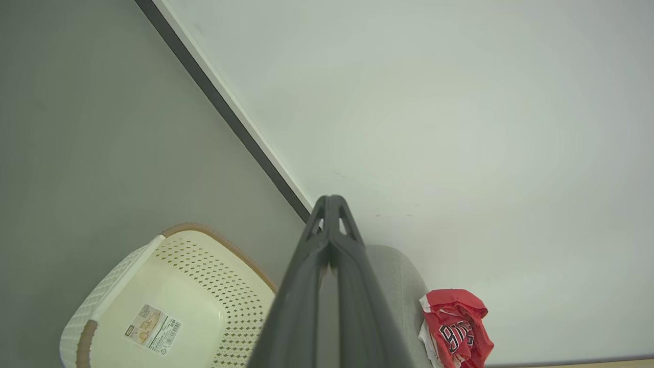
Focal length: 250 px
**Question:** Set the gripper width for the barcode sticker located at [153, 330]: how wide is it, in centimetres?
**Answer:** Approx. 7.7 centimetres.

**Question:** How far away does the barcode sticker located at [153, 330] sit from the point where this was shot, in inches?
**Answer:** Approx. 16.3 inches.

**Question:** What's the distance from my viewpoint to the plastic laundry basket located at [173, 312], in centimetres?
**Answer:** Approx. 45.0 centimetres.

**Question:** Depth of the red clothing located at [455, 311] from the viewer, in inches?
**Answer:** Approx. 22.1 inches.

